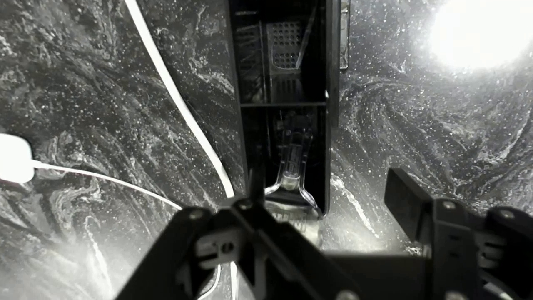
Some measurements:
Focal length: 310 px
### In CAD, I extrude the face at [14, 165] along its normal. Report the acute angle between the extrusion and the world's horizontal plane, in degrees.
89°

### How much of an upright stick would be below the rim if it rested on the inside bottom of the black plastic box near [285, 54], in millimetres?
103 millimetres

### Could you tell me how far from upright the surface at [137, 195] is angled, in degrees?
90°

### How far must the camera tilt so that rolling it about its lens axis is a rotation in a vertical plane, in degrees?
64°

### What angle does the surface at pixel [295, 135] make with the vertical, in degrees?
33°

